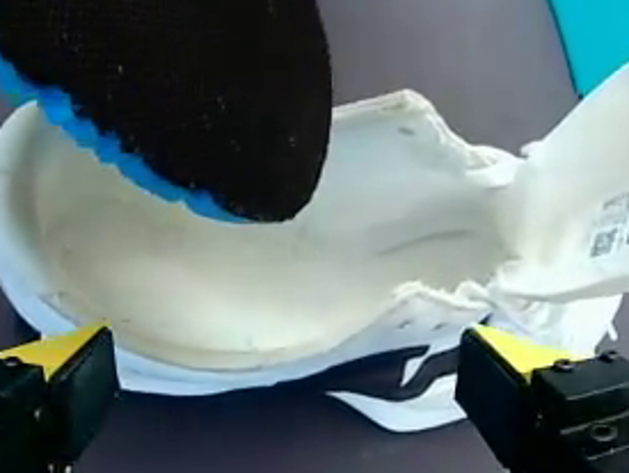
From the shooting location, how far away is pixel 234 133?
66 mm

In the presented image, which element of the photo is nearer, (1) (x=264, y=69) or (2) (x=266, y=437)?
(1) (x=264, y=69)

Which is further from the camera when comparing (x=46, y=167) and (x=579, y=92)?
(x=579, y=92)

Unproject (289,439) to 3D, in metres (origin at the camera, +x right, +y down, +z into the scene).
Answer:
(-0.010, 0.091, 0.202)

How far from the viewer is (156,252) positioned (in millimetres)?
145

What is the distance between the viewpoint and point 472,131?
29.6cm

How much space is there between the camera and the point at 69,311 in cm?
11.0

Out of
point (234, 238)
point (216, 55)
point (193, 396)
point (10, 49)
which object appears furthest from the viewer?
point (193, 396)

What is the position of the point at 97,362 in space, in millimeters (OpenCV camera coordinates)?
(-47, 29, 96)

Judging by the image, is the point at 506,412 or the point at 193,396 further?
the point at 193,396

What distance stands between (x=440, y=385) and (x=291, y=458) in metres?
0.07

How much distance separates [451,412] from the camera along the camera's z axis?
0.677ft

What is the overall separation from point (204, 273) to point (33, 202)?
6.8 centimetres

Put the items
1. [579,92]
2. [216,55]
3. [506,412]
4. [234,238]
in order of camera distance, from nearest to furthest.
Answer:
1. [216,55]
2. [506,412]
3. [234,238]
4. [579,92]

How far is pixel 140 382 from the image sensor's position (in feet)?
0.59

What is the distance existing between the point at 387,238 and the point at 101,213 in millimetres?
95

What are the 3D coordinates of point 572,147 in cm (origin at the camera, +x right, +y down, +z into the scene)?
(8.3, -2.6, 13.7)

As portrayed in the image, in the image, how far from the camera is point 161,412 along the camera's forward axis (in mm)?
190

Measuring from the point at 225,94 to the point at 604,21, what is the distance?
392 mm

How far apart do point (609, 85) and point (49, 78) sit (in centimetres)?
14.5

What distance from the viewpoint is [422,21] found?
1.053ft

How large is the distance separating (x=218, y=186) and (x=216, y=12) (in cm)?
2.6

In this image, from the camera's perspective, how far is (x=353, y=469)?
0.670 feet
